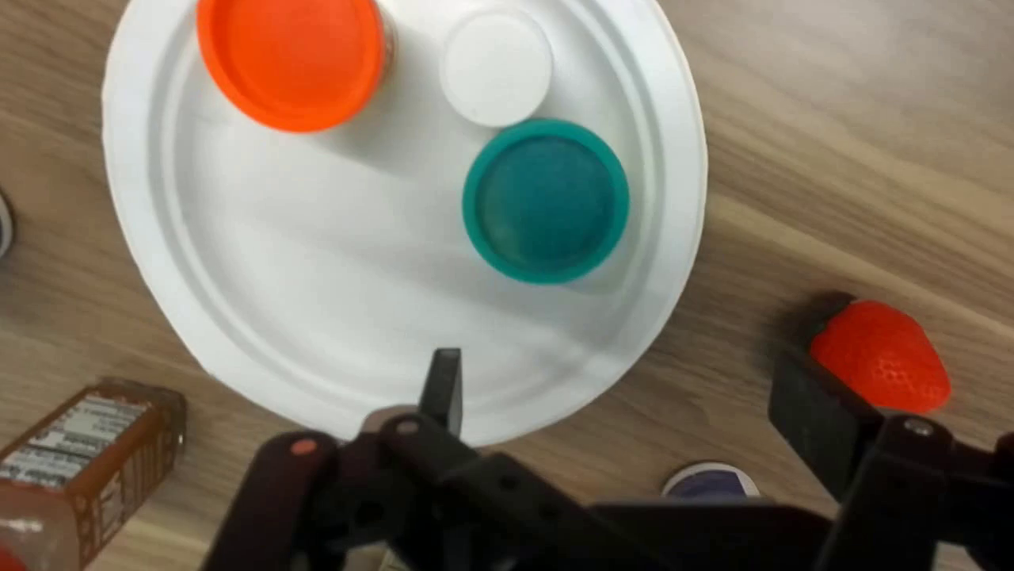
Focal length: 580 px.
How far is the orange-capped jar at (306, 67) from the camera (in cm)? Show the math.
Real size ≈ 5.0 cm
Endpoints: (205, 67), (384, 67)
Size in pixels = 384 − 205 = 179 px
Depth = focal length × real size ÷ size in pixels = 580 × 5.0 ÷ 179 = 16.2 cm
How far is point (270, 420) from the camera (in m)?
0.277
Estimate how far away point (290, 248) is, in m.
0.240
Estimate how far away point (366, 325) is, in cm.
25.2
